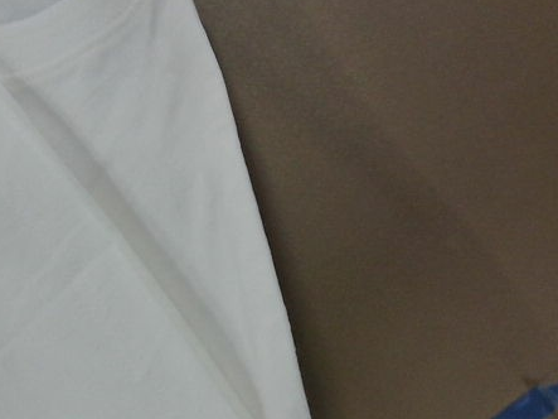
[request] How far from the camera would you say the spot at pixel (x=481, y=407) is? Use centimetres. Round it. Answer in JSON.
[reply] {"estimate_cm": 21}
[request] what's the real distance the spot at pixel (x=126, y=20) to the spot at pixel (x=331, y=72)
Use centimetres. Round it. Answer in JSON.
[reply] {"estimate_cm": 8}
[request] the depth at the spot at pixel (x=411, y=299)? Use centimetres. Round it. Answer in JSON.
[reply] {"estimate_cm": 21}
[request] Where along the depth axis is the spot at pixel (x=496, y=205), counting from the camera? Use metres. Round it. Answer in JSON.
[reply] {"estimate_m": 0.21}
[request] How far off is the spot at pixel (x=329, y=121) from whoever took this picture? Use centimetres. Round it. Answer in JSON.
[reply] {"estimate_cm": 22}
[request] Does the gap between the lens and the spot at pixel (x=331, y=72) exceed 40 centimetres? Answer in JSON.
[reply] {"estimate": false}
